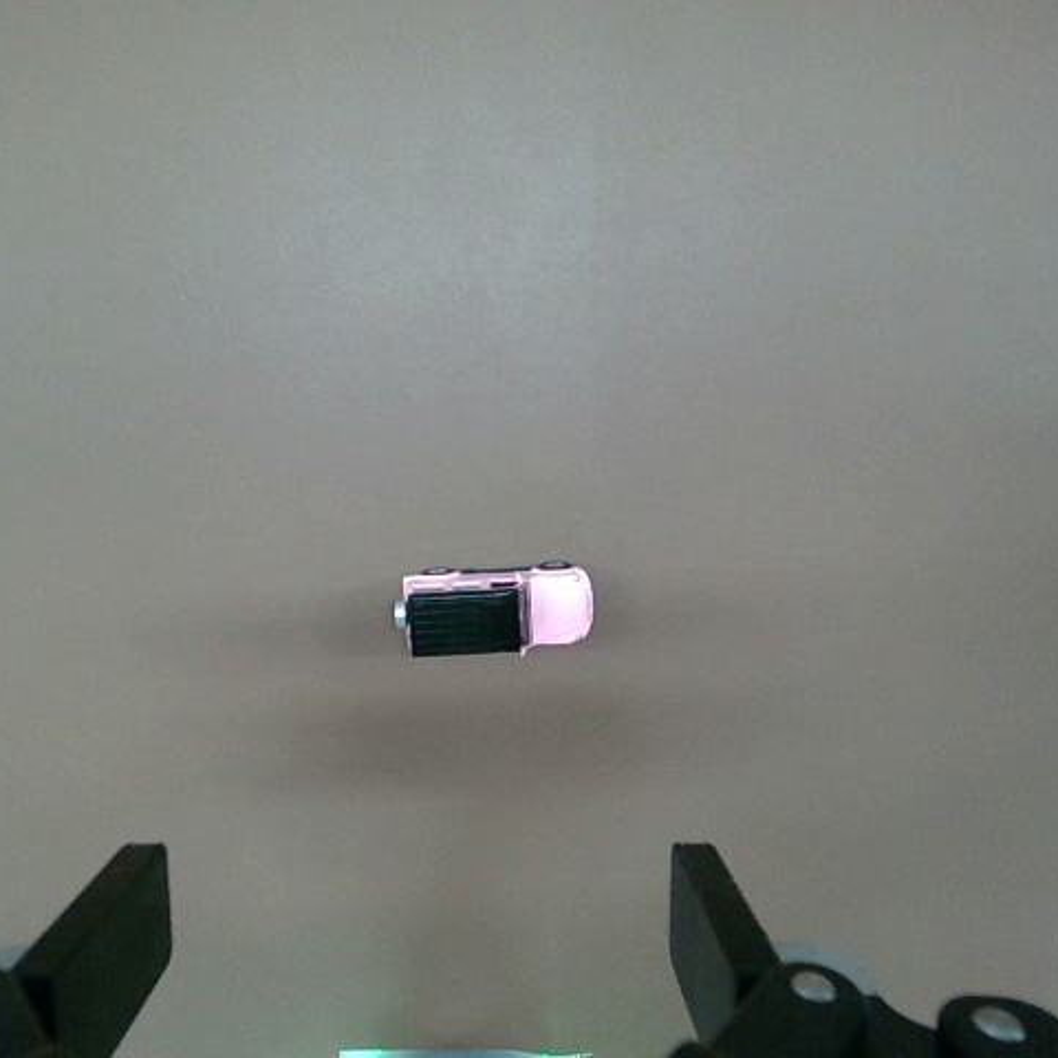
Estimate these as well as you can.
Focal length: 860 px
For a two-finger grasp, how wide is the toy at (521, 607)? around 55 millimetres
What's the biggest dimension of the toy at (521, 607)? around 129 millimetres
